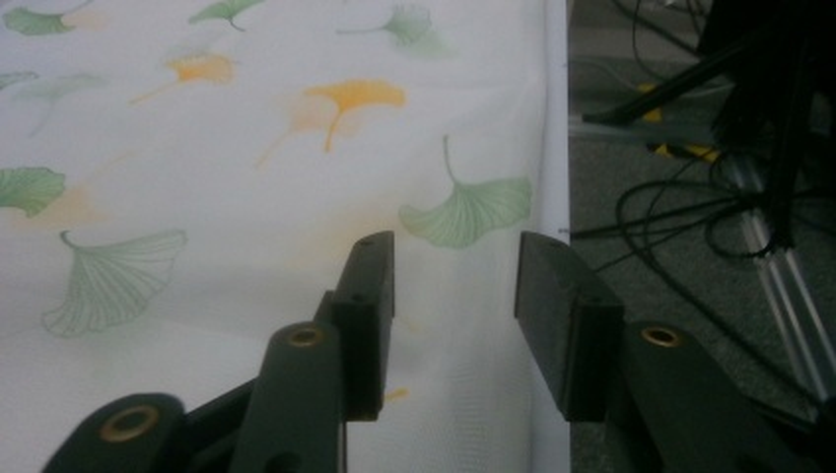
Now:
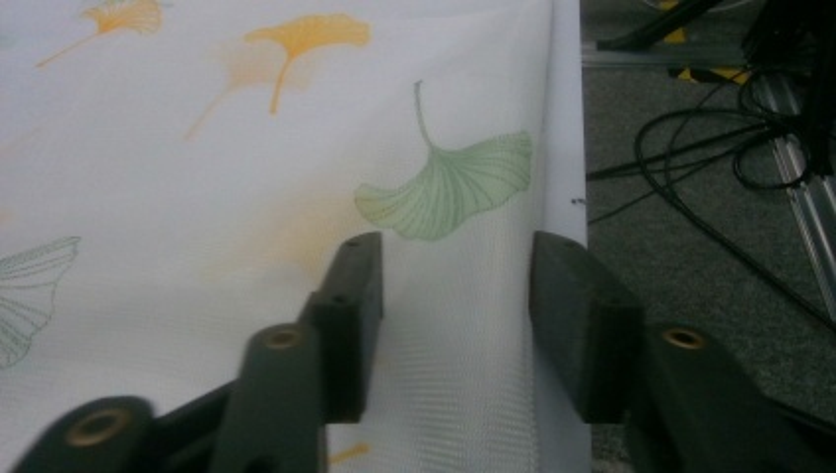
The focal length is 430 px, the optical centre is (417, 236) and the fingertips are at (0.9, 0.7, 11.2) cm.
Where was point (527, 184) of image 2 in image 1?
[528, 214]
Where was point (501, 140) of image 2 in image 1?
[508, 181]
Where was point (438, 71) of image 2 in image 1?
[460, 129]
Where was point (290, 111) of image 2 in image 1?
[341, 151]
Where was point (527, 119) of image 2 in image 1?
[527, 168]
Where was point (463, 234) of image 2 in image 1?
[481, 239]
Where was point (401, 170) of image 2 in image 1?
[432, 197]
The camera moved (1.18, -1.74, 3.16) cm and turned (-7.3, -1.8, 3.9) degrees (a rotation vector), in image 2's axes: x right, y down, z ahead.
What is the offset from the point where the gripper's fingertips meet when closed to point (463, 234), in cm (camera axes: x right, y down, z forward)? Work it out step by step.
In image 1: (481, 239)
Lens distortion: small
With the camera's turn undone = (481, 239) rotated by (7.3, 1.8, -3.9) degrees = (494, 179)
Disparity in y = 179 - 234 = -55 px
Pixels from centre = 179 - 236 = -57 px
Depth = (focal length * move down - pixels from centre * move ahead) / disparity = (430 * (-1.74) - (-57) * 3.16) / (-55) = (-748.2 - (-180.12)) / (-55) = -568.08 / (-55) = 10.3 cm
Right of the camera = (x - centre x) * depth / focal length = (463 - 417) * 10.3 / 430 = 1.1 cm
Down from the camera = (y - centre y) * depth / focal length = (234 - 236) * 10.3 / 430 = 0.0 cm
Offset = (right, down, depth) - fingertips = (1.1, 0.0, 10.3) - (0.9, 0.7, 11.2) = (0.2, -0.7, -0.9) cm
Between the fingers? yes
